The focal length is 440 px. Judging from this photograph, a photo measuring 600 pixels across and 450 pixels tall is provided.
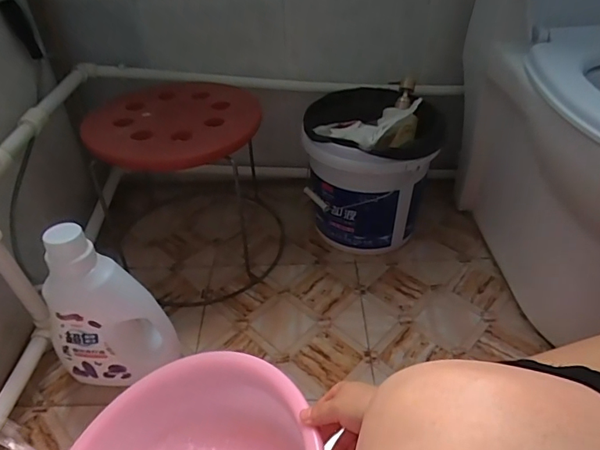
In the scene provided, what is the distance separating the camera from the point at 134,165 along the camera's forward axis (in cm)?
66.5

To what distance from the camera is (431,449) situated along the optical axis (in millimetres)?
180

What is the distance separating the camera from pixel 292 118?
0.96 metres

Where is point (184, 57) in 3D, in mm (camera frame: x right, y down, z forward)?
(-239, -345, 907)

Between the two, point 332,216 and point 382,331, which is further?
point 332,216

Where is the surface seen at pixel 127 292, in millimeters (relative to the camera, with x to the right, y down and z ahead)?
(-246, 96, 625)

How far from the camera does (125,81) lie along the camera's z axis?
901 millimetres

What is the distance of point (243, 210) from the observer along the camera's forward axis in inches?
40.78

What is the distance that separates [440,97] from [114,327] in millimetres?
762

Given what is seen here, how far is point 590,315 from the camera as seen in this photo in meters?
0.63

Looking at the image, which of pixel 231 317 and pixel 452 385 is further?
pixel 231 317

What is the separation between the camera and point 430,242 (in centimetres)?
97.9

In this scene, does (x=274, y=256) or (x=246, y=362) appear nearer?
(x=246, y=362)

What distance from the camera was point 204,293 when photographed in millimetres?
851

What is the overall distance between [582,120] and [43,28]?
90.8 centimetres

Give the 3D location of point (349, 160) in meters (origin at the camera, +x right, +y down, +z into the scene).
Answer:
(0.086, -0.112, 0.759)

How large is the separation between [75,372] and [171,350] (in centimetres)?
14.8

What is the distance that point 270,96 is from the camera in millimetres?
942

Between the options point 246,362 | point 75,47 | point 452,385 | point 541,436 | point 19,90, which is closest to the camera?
point 541,436

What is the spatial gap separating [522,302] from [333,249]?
1.216ft

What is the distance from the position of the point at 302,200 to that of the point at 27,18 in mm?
618

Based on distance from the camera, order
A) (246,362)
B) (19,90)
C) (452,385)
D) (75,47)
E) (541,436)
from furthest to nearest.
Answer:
(75,47) > (19,90) > (246,362) > (452,385) > (541,436)

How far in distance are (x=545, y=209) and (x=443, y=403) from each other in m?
0.57
